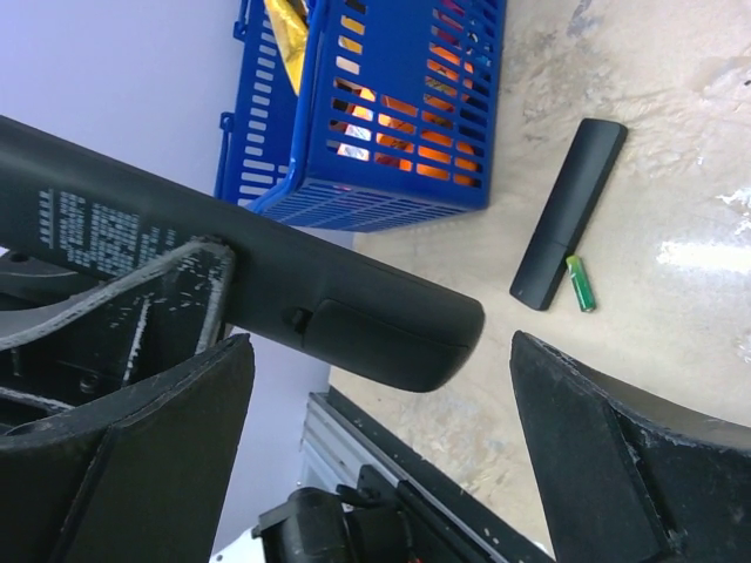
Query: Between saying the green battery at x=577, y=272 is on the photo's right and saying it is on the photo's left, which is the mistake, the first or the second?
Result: the second
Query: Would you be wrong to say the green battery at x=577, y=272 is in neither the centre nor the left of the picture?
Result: no
